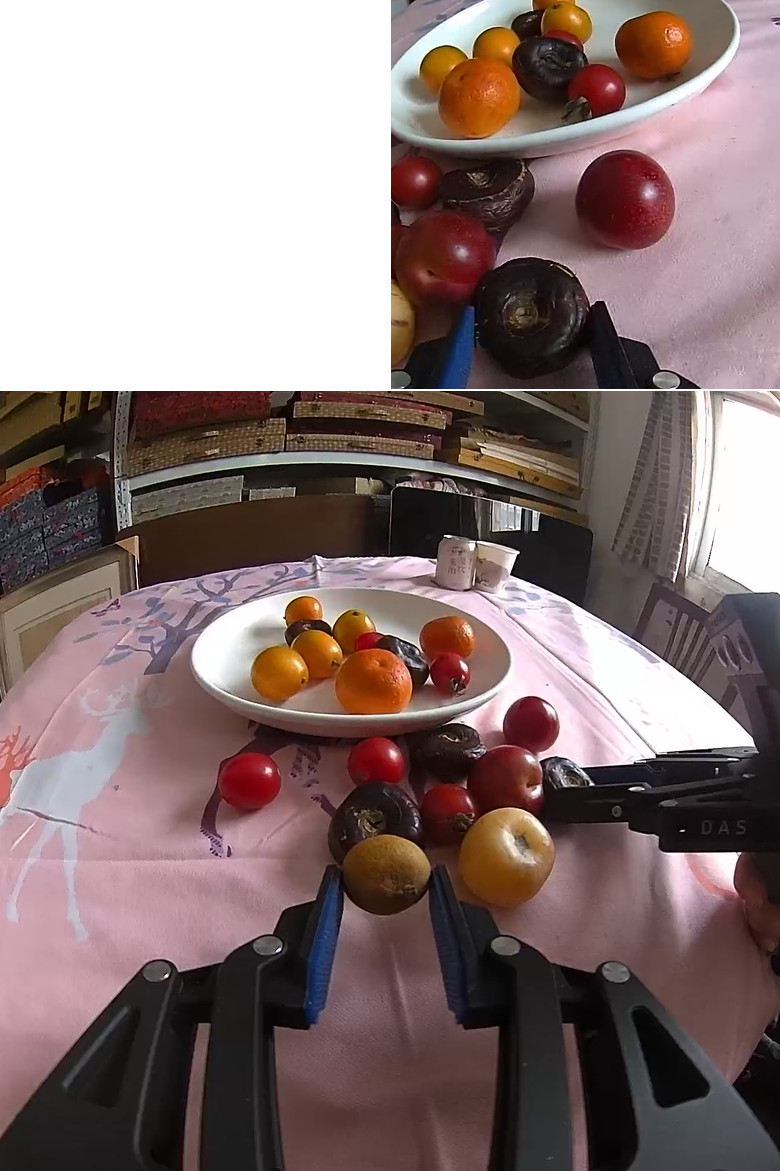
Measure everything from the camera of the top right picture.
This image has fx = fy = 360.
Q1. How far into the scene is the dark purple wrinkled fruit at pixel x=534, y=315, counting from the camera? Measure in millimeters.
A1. 112 mm

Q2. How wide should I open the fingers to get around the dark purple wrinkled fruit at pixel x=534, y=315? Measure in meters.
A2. 0.036 m

